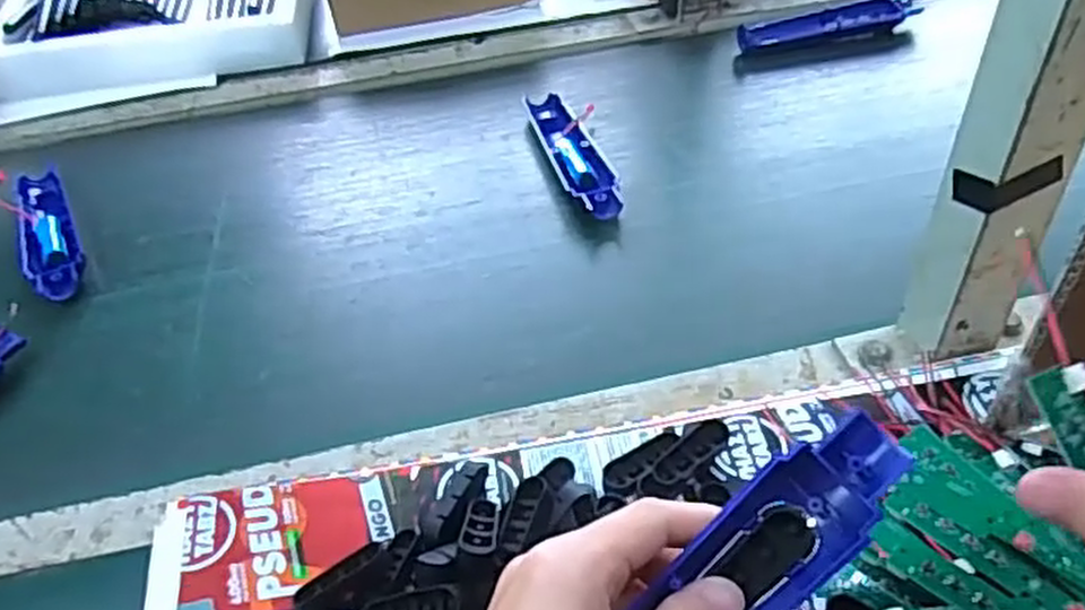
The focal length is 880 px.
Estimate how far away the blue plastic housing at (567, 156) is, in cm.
68.8
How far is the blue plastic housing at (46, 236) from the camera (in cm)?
65.3
